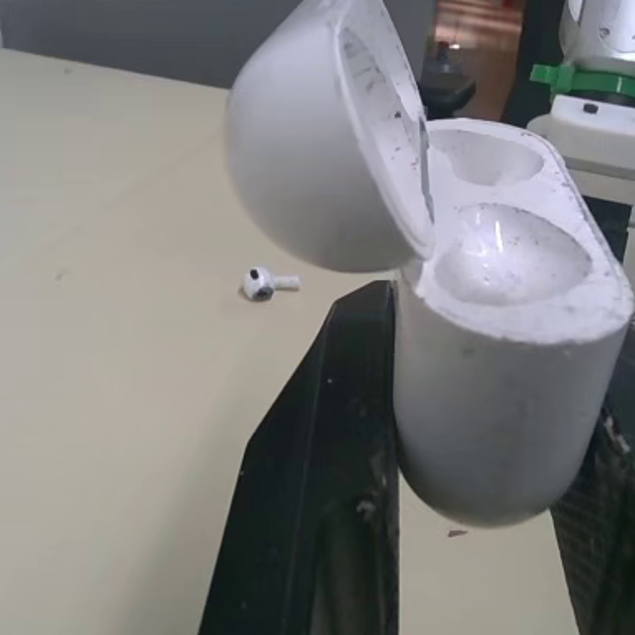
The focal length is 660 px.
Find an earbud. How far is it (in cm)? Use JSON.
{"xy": [261, 284], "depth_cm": 31.8}
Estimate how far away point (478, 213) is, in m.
0.068
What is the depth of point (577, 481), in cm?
6.9
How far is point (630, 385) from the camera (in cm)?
6.7
